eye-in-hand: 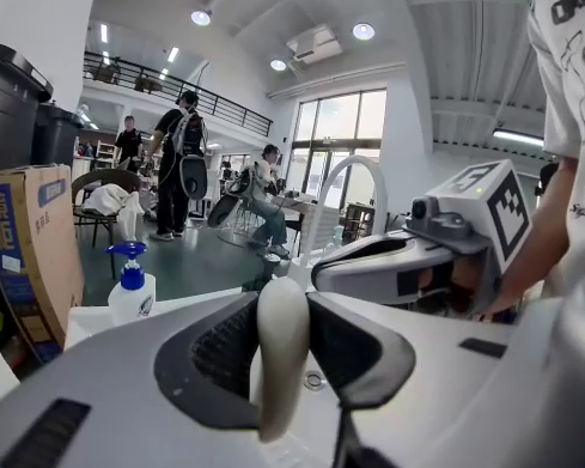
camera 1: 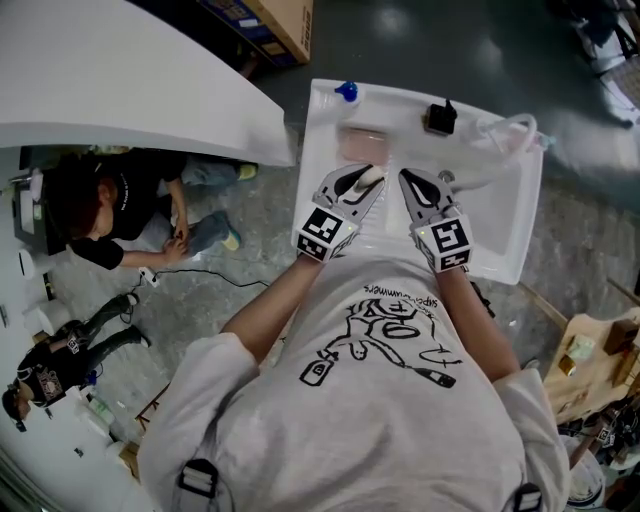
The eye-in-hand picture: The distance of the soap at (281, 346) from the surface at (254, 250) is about 2.05 m.
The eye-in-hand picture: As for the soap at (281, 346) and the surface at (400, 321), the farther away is the soap at (281, 346).
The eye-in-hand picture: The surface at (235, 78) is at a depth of 4.33 m.
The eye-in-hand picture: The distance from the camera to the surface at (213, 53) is 3.45 m.
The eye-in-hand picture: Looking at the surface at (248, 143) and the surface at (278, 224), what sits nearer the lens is the surface at (278, 224).
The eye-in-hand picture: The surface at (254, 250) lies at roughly 2.08 m from the camera.
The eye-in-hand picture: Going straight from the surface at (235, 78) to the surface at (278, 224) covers 5.56 m.
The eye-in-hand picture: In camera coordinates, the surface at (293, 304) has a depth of 0.09 m.
